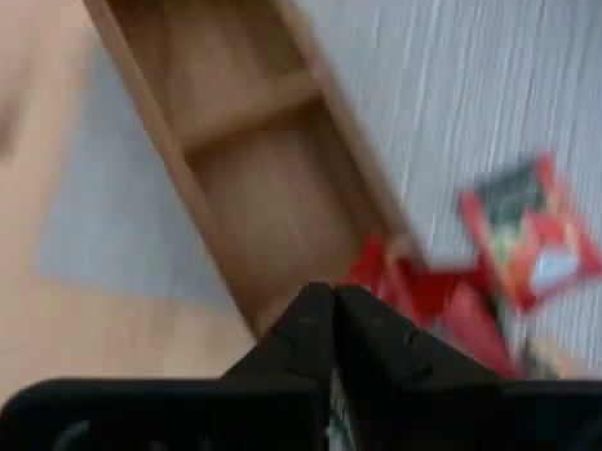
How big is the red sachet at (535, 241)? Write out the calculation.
Actual size ≈ 7.2 cm
Edges: (500, 175), (560, 289)
Size in the image = √((560 - 500)² + (289 - 175)²) = 129 px
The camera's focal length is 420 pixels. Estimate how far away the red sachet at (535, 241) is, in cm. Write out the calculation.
Distance = focal length × actual size / size in the image = 420 × 7.2 / 129 = 23.4 cm
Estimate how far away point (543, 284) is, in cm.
23.0
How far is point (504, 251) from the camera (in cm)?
22.8
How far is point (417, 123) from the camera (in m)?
0.23
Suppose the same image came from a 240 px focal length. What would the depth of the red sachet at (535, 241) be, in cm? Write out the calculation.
Distance = focal length × actual size / size in the image = 240 × 7.2 / 129 = 13.4 cm
